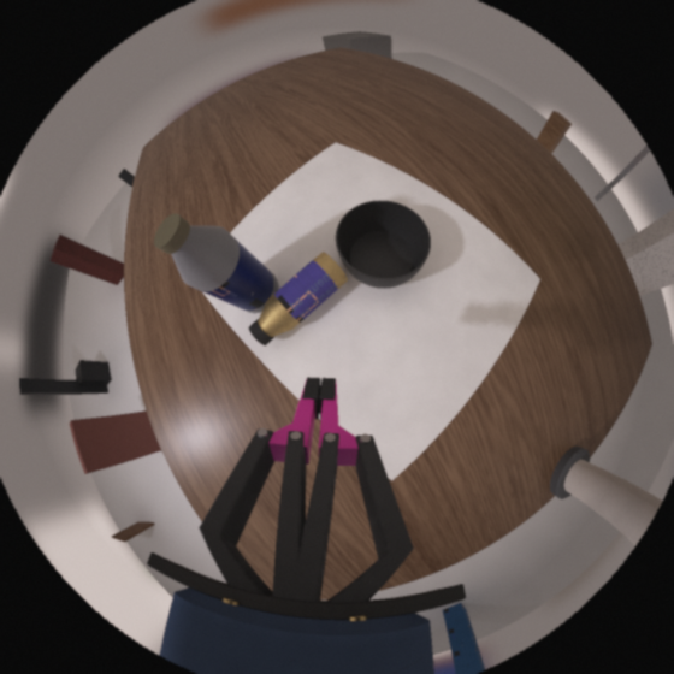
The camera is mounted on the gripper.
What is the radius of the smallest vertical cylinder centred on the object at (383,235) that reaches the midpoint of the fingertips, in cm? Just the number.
15
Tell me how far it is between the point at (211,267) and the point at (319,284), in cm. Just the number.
11
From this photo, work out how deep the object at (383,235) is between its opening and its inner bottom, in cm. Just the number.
5
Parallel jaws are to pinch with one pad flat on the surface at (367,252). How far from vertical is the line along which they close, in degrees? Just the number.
0
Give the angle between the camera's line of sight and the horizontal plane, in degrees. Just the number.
79
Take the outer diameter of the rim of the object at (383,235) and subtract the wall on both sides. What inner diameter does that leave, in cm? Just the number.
10
